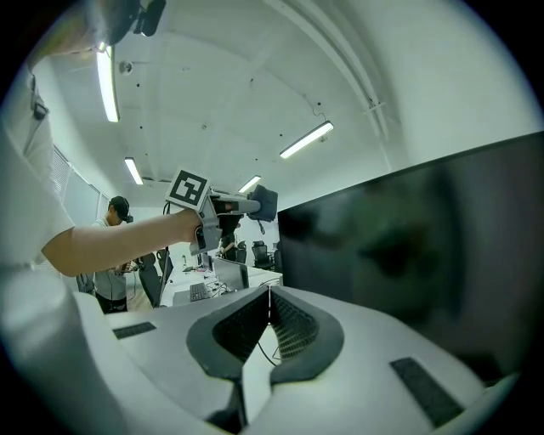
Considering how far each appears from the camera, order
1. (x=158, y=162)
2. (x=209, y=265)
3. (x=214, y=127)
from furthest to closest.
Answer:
(x=158, y=162) > (x=214, y=127) > (x=209, y=265)

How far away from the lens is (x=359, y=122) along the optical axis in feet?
6.500

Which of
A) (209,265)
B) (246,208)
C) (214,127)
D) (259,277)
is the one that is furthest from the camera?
(214,127)

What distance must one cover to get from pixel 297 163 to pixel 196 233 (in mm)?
3927

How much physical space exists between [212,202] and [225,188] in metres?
5.255

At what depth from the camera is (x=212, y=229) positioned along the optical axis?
235mm

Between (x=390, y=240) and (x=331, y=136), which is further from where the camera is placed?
(x=331, y=136)

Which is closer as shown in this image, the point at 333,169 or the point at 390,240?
the point at 390,240

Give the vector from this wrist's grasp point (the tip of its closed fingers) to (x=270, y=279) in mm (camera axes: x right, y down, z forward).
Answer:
(-1, 534, 1155)

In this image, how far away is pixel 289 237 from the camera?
11.09 inches

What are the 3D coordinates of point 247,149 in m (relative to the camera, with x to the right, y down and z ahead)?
(-0.612, -1.870, 3.019)

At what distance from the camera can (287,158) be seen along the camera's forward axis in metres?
3.423

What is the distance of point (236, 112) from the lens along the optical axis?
1.912 metres

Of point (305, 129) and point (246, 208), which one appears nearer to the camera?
point (246, 208)

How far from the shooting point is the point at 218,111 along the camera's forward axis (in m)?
1.828

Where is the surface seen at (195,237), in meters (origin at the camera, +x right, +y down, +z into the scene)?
(-0.150, 0.030, 0.232)

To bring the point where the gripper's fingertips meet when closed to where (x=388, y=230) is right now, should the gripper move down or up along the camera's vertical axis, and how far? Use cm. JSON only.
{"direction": "up", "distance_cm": 4.2}

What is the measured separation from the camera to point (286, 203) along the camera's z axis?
4.510 meters

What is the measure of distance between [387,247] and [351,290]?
8.8 centimetres

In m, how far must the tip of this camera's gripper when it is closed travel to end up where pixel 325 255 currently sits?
0.150

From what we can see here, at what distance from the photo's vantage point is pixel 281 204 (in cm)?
467.9

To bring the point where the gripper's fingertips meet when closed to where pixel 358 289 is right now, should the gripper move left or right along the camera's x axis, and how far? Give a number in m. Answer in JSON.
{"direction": "right", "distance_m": 0.143}

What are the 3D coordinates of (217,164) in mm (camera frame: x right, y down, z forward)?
(-1604, -1715, 3431)

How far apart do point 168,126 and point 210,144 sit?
1.021 m

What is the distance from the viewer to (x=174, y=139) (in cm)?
224.0

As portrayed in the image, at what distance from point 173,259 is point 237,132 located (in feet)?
13.518

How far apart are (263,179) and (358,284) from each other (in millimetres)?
4753
